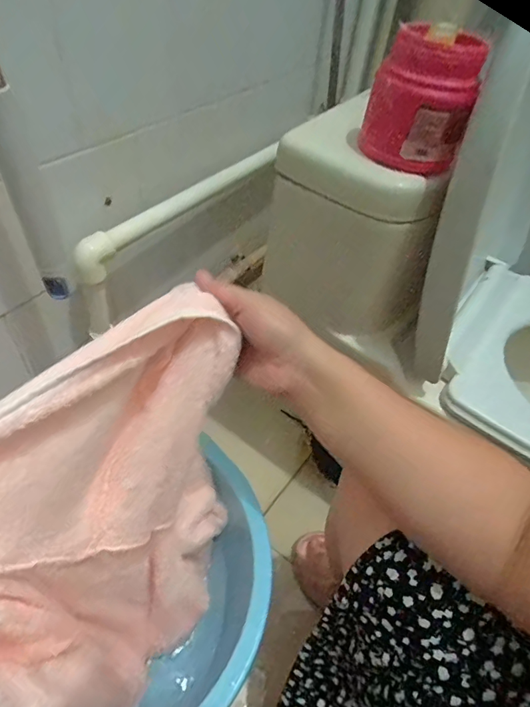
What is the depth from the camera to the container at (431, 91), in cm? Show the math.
Opposite edges: (445, 26), (397, 171)
True size across the view ≈ 15.3 cm
Size in pixels = √((445 - 397)² + (171 - 26)²) = 153 px
Focal length ≈ 450 px
Depth = focal length × true size / size in pixels = 450 × 15.3 / 153 = 45.0 cm
